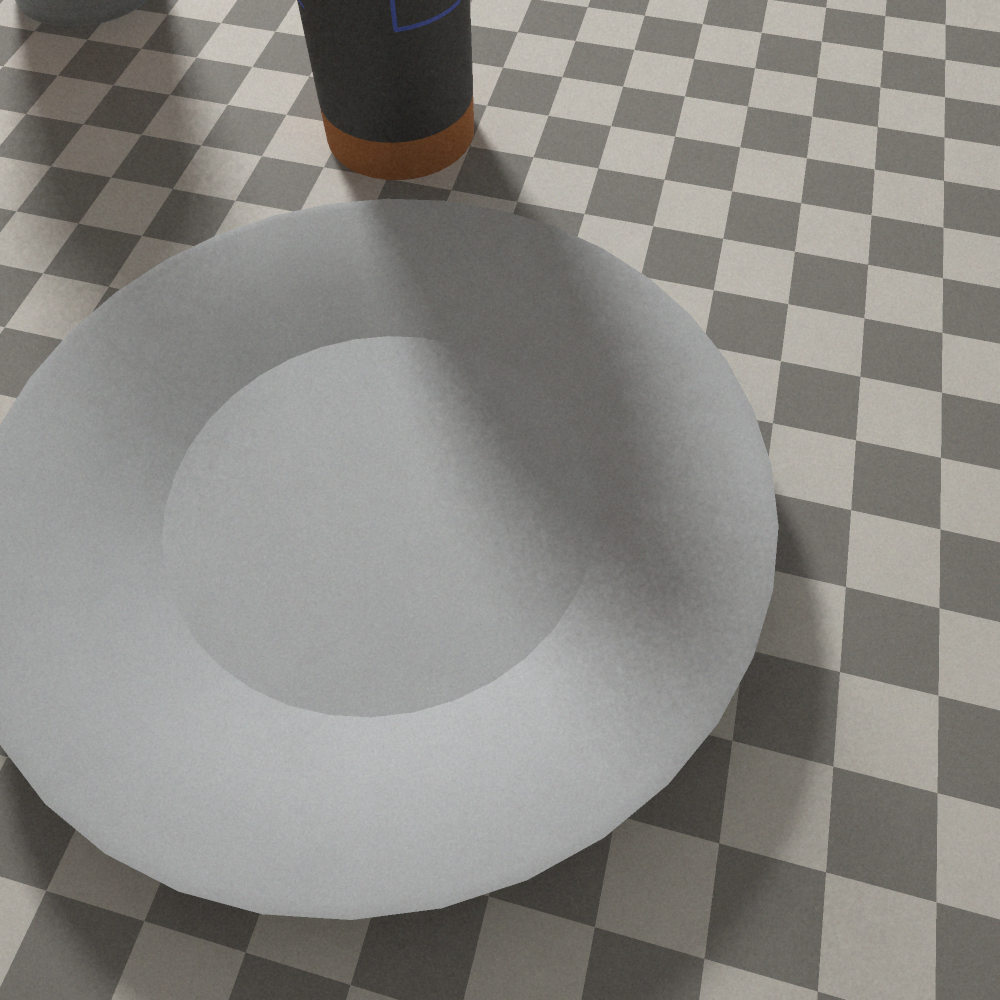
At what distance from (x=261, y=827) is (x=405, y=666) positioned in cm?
4.7

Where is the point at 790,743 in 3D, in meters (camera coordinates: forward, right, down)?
(0.197, 0.067, 0.056)

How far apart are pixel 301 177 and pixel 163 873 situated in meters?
0.223

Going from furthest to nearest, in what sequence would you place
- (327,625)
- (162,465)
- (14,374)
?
1. (14,374)
2. (162,465)
3. (327,625)

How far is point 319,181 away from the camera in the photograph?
292mm

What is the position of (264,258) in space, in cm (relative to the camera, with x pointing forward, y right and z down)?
(25.4, -7.0, -7.2)

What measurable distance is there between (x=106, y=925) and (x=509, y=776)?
90mm

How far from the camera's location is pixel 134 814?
17.5cm

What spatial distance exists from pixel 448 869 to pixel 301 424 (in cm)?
12.5

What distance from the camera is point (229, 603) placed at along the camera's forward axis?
0.692 ft

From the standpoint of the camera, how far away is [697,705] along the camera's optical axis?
0.185 m

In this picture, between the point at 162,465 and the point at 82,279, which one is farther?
the point at 82,279

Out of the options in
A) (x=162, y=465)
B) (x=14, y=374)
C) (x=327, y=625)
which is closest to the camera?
(x=327, y=625)

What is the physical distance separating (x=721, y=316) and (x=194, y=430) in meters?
0.159

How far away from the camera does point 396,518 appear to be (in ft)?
0.730

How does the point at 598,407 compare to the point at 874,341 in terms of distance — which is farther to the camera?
the point at 874,341

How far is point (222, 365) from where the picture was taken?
9.59 inches

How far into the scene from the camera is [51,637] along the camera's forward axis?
0.646 ft

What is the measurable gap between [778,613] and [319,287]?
159 millimetres

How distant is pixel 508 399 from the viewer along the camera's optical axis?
241 millimetres

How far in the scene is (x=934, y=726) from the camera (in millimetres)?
199

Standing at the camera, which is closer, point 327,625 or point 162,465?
point 327,625

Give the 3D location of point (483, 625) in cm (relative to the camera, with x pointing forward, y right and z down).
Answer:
(20.8, -0.4, 3.1)
